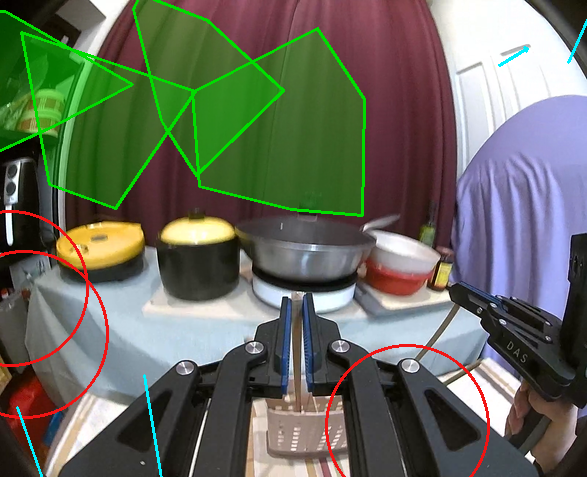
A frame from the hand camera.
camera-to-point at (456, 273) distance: 29.9 in
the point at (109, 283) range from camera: 16.4 in
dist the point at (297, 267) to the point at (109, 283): 18.8 in
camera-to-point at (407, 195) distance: 35.9 in
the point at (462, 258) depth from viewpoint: 28.8 in
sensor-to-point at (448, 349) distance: 17.4 in
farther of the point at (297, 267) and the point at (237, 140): the point at (237, 140)
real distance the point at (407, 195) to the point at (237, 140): 29.9 in
